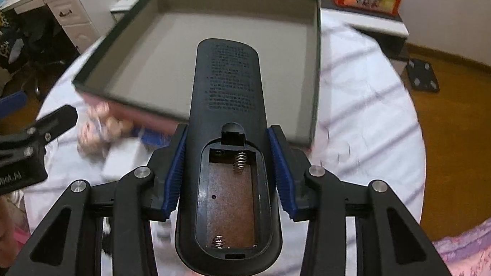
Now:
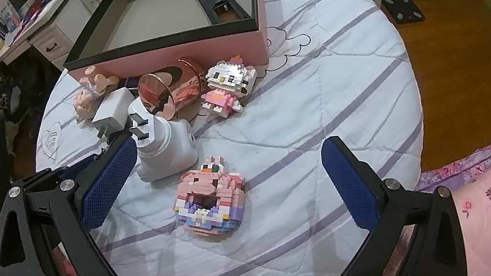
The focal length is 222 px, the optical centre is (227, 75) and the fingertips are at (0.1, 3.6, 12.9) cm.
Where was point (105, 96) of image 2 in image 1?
[116, 142]
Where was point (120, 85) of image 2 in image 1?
[134, 132]
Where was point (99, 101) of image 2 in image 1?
[106, 145]
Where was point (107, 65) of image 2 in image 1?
[122, 108]
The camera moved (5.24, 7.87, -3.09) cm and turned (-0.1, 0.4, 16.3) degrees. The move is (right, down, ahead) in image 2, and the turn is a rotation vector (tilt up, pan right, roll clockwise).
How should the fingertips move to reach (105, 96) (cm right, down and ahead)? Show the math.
In image 1: (116, 142)
Lens distortion: too large to triangulate
Depth by eye ≈ 24.8 cm
Right of the camera ≈ -15.3 cm
Down from the camera ≈ 2.6 cm
From the fingertips = (right, down, depth) − fingertips = (-15.3, 2.6, 24.8) − (0.1, 3.6, 12.9) = (-15.4, -1.0, 11.9) cm
Would closing now pinch that exact spot? no
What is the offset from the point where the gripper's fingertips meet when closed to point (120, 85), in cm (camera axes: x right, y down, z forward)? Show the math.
In image 1: (134, 132)
Lens distortion: too large to triangulate
Depth by eye ≈ 26.0 cm
Right of the camera ≈ -13.7 cm
Down from the camera ≈ 1.2 cm
From the fingertips = (right, down, depth) − fingertips = (-13.7, 1.2, 26.0) − (0.1, 3.6, 12.9) = (-13.8, -2.4, 13.1) cm
Would closing now pinch that exact spot? no
